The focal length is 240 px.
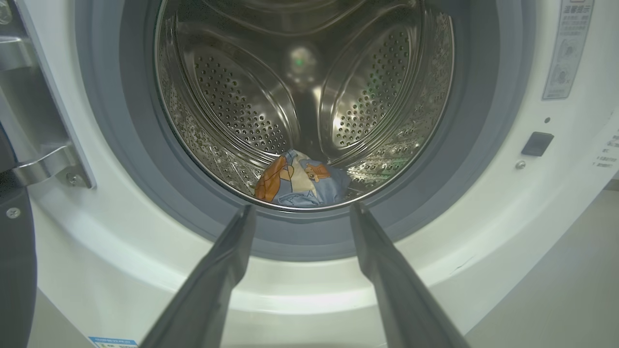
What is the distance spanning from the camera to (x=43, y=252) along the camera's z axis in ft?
0.69

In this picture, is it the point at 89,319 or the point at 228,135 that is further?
the point at 228,135

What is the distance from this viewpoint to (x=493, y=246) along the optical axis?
25.2cm

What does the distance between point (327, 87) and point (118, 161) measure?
1.428 ft

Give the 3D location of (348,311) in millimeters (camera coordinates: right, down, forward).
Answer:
(52, 182, 296)

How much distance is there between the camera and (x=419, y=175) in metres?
0.27

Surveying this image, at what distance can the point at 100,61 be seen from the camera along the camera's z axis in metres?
0.15

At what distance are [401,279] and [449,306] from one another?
330 mm

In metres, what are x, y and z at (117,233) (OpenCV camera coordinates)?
(-0.184, 0.065, 0.226)

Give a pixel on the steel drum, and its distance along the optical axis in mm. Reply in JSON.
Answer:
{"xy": [232, 96], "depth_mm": 535}

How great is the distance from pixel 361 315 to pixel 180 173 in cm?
27.9

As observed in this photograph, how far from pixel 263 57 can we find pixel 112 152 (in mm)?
376

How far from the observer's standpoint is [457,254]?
0.883ft

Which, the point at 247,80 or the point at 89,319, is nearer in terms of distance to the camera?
the point at 89,319

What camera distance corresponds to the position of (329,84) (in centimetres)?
53.2

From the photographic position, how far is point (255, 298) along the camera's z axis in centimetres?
28.7

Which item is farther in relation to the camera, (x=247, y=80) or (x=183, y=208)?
(x=247, y=80)

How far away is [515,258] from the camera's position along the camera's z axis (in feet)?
0.87
